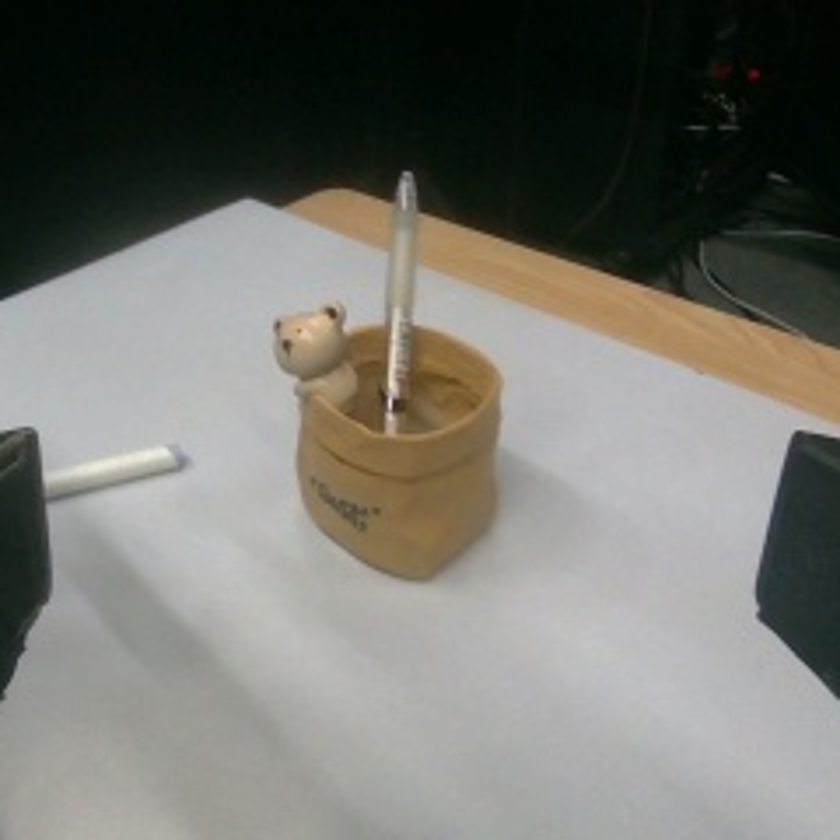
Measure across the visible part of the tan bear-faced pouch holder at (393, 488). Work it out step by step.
Real span ~ 7.5 cm
Edges: (298, 448), (491, 456)
Apparent span = sqrt((491 - 298)**2 + (456 - 448)**2) = 193 px
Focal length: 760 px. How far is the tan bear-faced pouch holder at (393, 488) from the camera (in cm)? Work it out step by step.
Depth = focal length * real span / apparent span = 760 * 7.5 / 193 = 29.5 cm
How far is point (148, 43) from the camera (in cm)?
102.1
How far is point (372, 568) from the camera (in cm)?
31.5
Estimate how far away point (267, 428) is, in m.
0.396
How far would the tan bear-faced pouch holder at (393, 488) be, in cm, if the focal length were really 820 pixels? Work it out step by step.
Depth = focal length * real span / apparent span = 820 * 7.5 / 193 = 31.9 cm
